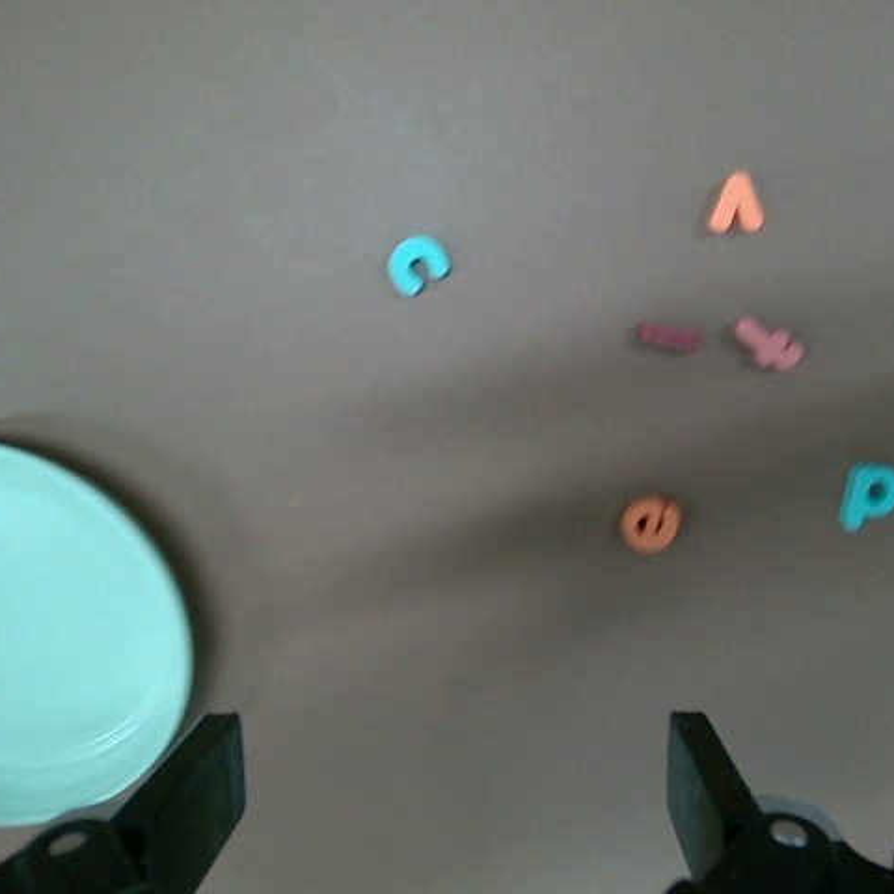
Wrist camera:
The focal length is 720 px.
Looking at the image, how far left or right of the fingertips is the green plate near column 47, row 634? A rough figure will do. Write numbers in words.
twenty-two centimetres left
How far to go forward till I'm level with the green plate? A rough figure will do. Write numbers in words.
nineteen centimetres
